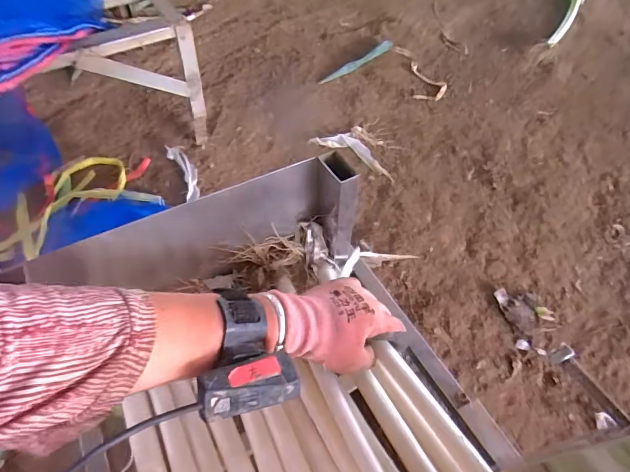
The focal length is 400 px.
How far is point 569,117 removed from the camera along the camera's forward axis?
96.0 centimetres

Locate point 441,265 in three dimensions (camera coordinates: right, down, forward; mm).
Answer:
(222, 52, 702)

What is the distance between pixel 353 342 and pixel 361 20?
43.00 inches

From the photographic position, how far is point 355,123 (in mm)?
920

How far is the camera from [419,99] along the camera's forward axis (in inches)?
39.07

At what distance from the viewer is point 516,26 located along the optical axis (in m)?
1.156

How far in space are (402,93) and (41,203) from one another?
2.686 feet

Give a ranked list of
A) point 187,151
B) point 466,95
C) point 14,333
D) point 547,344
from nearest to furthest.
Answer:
point 14,333 < point 547,344 < point 187,151 < point 466,95

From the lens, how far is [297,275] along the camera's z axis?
43.4cm

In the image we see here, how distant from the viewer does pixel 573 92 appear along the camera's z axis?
3.351ft

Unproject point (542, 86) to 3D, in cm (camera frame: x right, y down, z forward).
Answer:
(58.9, -38.7, 103.1)

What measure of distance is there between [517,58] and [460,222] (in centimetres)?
63.4

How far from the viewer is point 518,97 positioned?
101.2 cm

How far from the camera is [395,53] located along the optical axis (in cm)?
107.2

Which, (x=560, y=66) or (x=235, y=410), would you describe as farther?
(x=560, y=66)

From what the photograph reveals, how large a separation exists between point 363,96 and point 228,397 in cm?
85.9

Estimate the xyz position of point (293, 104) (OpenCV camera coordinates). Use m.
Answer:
(-0.052, -0.319, 0.962)

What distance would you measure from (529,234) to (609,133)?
401 mm

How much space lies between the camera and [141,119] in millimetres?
913

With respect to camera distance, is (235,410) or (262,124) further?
(262,124)

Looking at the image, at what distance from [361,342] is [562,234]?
604 millimetres

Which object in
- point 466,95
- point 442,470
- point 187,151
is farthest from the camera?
point 466,95

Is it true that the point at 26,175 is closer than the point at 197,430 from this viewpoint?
No
